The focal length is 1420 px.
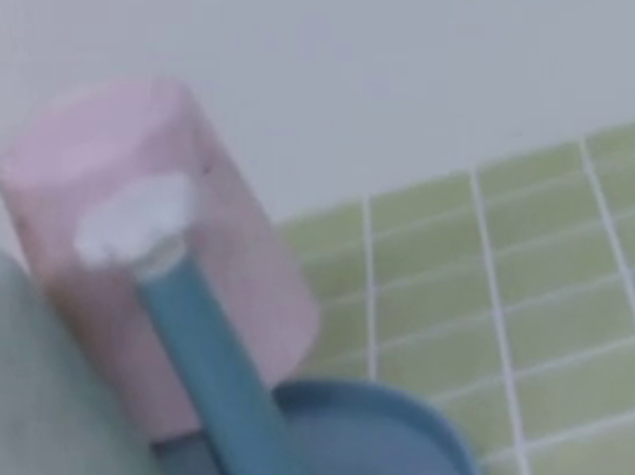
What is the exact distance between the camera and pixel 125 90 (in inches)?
16.29

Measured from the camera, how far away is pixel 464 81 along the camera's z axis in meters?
0.60

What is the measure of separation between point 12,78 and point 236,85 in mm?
94

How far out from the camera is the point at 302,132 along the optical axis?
62.2cm

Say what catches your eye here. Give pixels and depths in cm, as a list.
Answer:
- knob (135, 224): 34.1 cm

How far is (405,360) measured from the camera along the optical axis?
522 millimetres

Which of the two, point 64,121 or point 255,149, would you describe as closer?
point 64,121

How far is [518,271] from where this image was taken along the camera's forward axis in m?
0.54

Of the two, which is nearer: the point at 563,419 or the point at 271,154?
the point at 563,419

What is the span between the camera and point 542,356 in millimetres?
496

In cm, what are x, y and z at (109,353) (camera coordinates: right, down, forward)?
(-5.5, 3.1, 38.8)

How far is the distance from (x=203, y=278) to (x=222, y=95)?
0.895 feet

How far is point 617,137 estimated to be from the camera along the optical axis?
0.59m

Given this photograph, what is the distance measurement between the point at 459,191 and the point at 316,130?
6.9 centimetres

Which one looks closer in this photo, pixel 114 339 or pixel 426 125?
pixel 114 339

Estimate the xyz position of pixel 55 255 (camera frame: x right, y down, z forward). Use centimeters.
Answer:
(-7.1, 0.5, 39.5)

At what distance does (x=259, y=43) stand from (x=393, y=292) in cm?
12.3

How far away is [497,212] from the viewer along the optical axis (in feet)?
1.90
